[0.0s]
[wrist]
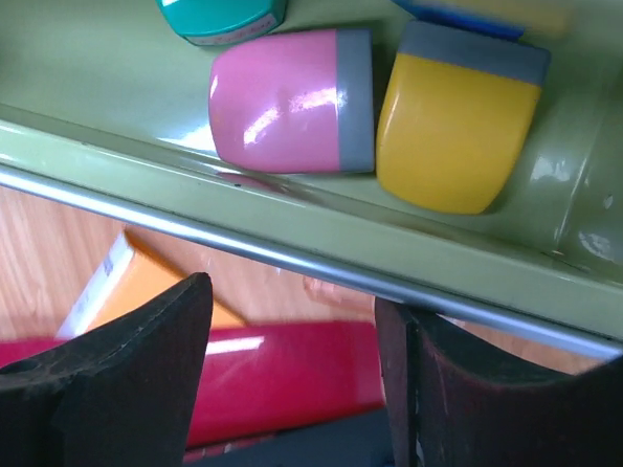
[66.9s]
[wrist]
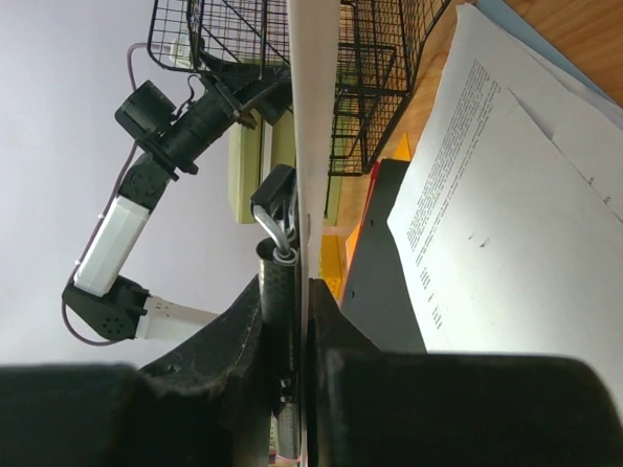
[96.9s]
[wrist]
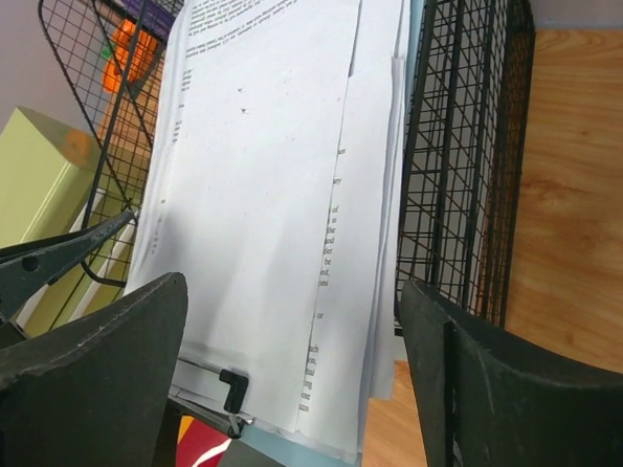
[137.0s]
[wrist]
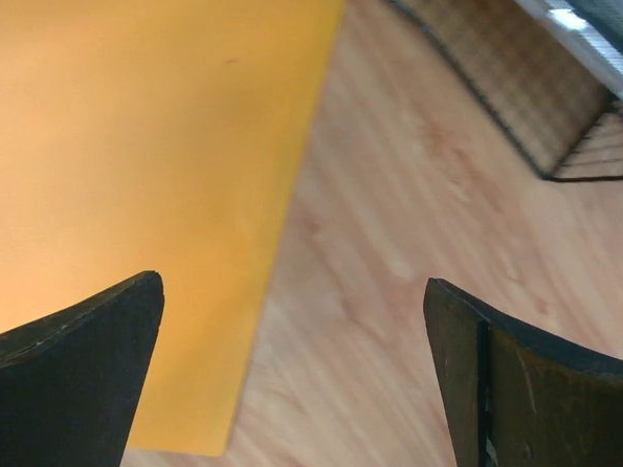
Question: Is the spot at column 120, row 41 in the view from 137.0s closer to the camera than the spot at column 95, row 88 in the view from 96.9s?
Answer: yes

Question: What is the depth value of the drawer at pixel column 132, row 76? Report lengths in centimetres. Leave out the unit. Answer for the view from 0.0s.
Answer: 17.2

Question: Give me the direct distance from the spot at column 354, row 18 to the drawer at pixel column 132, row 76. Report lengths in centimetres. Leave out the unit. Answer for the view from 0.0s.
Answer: 8.7

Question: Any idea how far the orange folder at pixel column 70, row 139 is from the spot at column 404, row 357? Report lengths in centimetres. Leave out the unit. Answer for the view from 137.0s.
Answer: 24.8

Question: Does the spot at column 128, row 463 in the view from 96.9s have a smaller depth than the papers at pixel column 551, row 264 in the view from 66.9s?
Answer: yes

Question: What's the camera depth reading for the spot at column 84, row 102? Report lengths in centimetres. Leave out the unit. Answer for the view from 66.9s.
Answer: 100.7

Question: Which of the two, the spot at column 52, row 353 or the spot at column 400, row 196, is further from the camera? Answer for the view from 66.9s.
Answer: spot at column 52, row 353

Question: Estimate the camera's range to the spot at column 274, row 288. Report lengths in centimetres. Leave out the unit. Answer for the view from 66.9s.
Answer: 9.8

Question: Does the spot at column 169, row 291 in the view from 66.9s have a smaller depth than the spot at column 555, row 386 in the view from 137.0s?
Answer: no

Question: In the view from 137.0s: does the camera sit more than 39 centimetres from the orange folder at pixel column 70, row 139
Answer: no

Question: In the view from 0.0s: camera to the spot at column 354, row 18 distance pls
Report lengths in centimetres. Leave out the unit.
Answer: 15.8

